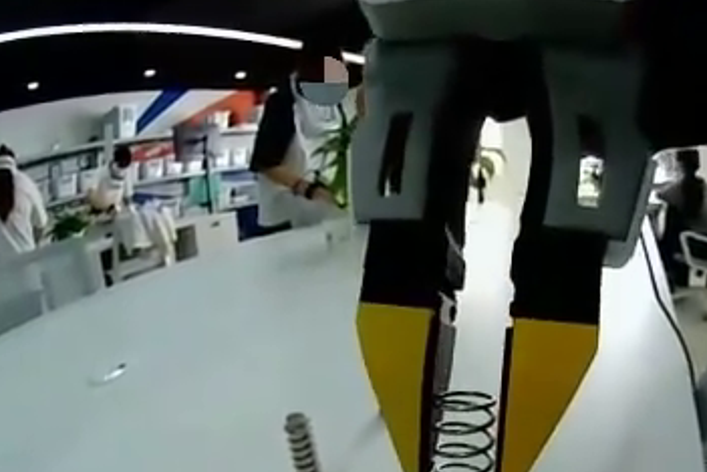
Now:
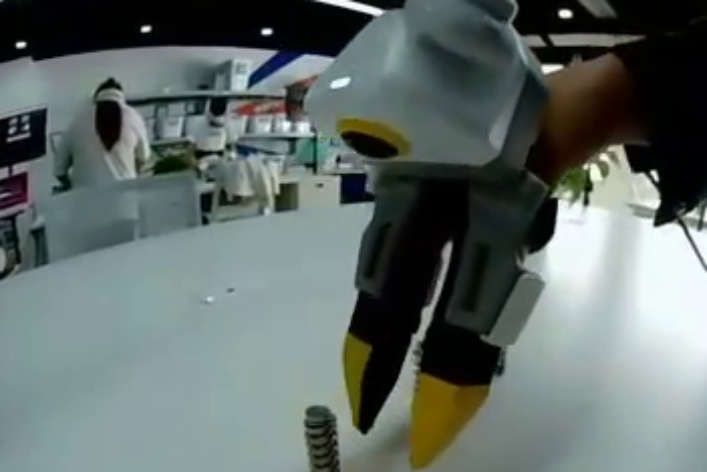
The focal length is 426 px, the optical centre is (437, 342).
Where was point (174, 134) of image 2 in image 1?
[69, 192]
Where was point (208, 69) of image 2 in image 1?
[96, 120]
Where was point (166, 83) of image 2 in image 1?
[56, 141]
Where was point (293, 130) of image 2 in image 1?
[184, 170]
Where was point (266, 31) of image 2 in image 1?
[149, 72]
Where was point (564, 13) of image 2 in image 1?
hidden
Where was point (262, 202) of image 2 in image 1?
[162, 252]
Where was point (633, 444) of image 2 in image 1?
[549, 465]
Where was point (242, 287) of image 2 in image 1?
[135, 355]
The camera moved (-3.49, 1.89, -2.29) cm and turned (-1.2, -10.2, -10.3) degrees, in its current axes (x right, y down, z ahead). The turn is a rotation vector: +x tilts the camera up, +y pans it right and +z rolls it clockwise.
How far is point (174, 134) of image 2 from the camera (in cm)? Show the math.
Same point in image 1: (69, 192)
Lens distortion: too large to triangulate
Depth by eye ≈ 312.8 cm
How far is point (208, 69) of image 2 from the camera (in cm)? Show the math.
Same point in image 1: (96, 120)
Lens distortion: too large to triangulate
Depth by eye ≈ 321.9 cm
